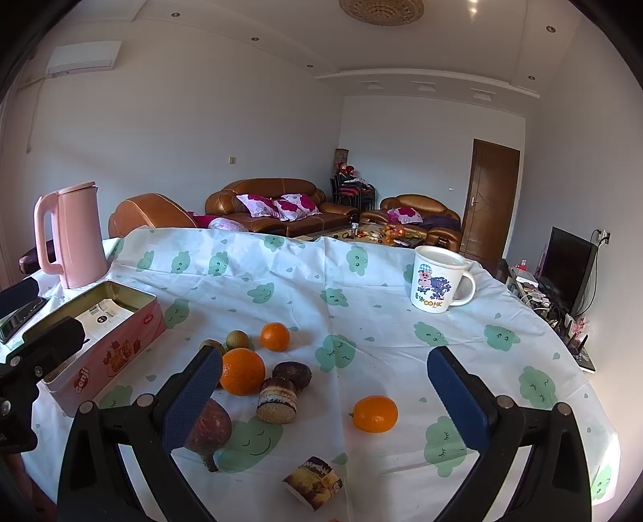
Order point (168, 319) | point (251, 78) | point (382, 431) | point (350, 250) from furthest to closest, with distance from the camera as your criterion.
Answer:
point (251, 78) > point (350, 250) > point (168, 319) > point (382, 431)

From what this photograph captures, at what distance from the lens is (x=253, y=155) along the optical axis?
9.686ft

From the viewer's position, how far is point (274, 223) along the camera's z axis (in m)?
2.38

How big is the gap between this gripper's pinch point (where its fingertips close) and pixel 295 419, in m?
0.12

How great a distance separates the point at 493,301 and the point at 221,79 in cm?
334.3

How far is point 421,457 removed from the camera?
15.7cm

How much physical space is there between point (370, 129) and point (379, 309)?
4772 millimetres

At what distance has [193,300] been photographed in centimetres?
36.0

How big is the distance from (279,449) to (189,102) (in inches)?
120.58

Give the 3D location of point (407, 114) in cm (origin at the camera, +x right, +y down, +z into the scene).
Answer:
(152.1, -298.6, 364.4)

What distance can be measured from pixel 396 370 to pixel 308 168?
420.1 cm

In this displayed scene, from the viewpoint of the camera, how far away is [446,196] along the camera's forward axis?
3766mm

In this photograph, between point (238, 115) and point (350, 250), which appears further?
point (238, 115)

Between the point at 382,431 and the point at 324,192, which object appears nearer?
the point at 382,431

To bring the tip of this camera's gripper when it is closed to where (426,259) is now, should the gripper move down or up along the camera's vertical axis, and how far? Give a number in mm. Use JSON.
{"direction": "up", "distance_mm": 65}

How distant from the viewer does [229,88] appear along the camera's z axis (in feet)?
7.28

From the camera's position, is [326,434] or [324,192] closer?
[326,434]

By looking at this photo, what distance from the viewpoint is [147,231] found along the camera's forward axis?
48.3 centimetres

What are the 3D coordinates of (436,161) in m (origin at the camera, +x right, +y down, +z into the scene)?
(1.964, -2.021, 3.674)

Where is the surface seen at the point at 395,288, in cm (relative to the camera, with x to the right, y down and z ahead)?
(14.0, 2.4, 47.2)

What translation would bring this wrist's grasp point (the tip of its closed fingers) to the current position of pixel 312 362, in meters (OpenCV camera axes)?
(-0.014, 0.060, 0.136)

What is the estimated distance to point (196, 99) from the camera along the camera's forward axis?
6.401ft

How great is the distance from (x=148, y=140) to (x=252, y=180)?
144.0 centimetres

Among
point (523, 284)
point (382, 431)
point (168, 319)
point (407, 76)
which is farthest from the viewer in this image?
point (407, 76)

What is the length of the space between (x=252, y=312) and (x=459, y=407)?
1.058 ft

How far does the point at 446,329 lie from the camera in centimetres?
35.1

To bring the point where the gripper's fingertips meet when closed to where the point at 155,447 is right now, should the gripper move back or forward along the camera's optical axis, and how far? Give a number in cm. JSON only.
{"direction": "back", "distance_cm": 8.9}
